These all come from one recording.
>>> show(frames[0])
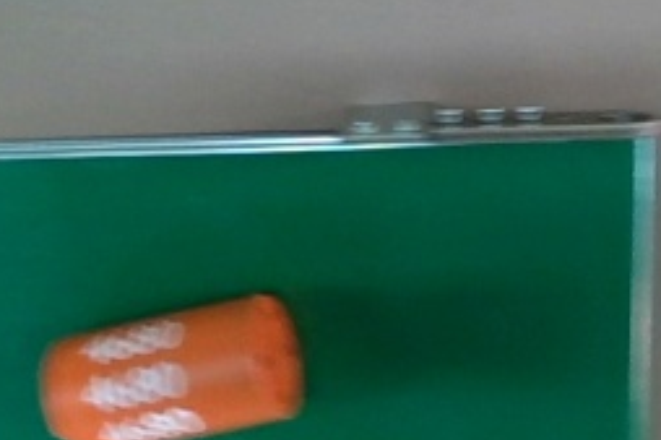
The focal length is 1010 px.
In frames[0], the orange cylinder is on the left.
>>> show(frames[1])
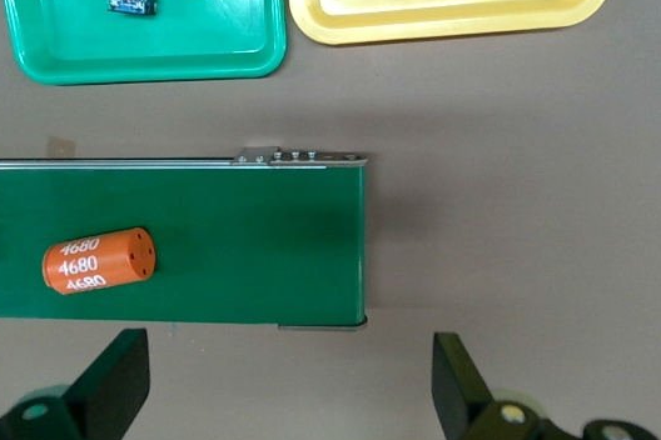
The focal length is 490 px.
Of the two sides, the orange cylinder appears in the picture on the left.
